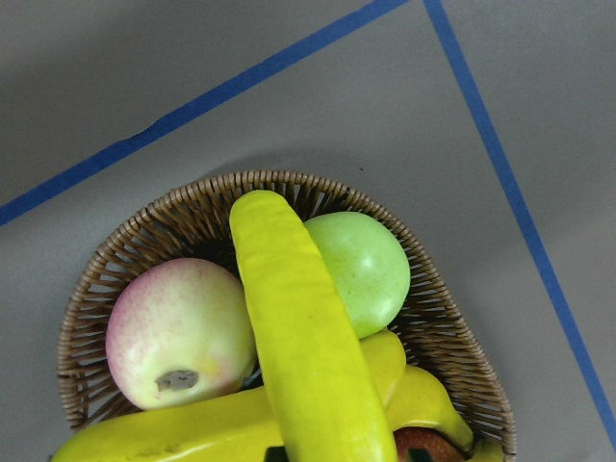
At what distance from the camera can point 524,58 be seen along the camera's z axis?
0.284m

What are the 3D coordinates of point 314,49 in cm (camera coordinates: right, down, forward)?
(0.4, -11.0, 27.1)

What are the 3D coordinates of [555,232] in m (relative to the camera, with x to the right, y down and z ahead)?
(0.172, 0.002, 0.309)

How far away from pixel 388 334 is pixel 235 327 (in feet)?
0.272

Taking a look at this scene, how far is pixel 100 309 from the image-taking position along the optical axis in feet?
0.856

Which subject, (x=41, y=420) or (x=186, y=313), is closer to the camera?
(x=186, y=313)

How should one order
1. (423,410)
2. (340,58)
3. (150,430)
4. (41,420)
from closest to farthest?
(150,430)
(423,410)
(340,58)
(41,420)

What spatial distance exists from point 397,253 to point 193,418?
0.416 feet

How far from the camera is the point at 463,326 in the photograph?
0.271 meters

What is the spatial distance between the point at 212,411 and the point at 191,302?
0.052m

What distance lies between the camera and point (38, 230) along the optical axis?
0.901ft

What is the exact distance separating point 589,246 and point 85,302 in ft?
1.092

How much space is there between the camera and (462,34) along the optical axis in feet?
0.912

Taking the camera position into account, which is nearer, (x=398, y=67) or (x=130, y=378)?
(x=130, y=378)

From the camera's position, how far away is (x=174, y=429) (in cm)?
20.3

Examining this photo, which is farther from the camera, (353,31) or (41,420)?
(41,420)

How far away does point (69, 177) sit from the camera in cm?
27.1

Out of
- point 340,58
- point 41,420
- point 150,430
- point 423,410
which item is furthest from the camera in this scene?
point 41,420

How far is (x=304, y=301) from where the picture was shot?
169 mm

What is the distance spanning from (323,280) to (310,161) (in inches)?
4.89

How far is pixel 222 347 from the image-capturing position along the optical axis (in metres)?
0.221

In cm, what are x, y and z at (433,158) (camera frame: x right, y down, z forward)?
(8.2, -4.7, 29.1)

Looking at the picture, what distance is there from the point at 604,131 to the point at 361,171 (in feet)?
0.553
